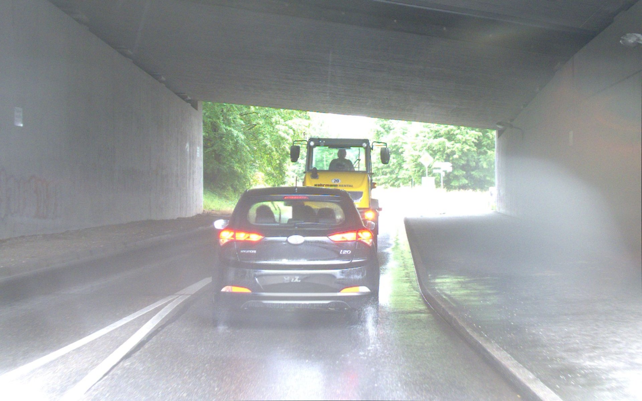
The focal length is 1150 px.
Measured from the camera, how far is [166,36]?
35.7m

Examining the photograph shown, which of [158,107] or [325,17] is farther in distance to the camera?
[158,107]

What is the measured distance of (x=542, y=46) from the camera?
119ft

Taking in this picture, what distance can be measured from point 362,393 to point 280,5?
2171 cm

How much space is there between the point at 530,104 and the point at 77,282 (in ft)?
114

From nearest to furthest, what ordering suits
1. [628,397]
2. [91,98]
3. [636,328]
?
[628,397]
[636,328]
[91,98]

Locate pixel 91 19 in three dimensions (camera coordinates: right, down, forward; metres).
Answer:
(-6.46, -4.99, 32.47)

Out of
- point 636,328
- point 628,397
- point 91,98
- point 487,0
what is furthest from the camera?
point 91,98

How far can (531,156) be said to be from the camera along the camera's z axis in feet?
159

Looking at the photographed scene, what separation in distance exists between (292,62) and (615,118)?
14065mm

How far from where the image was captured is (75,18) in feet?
98.7

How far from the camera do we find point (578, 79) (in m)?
35.1

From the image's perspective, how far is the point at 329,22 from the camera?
32727 millimetres

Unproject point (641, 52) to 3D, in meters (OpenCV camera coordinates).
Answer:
(7.34, -3.26, 26.09)

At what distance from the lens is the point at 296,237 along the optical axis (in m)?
11.1

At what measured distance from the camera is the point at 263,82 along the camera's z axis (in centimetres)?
4482

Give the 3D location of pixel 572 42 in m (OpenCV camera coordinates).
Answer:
(8.08, -4.88, 36.56)

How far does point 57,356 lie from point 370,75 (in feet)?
110

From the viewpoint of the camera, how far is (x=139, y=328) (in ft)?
38.9

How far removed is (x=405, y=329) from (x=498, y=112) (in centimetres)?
4247

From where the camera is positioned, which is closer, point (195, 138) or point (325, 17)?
point (325, 17)

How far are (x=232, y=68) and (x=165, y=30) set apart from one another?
7.28 metres

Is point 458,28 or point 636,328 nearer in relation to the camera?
point 636,328
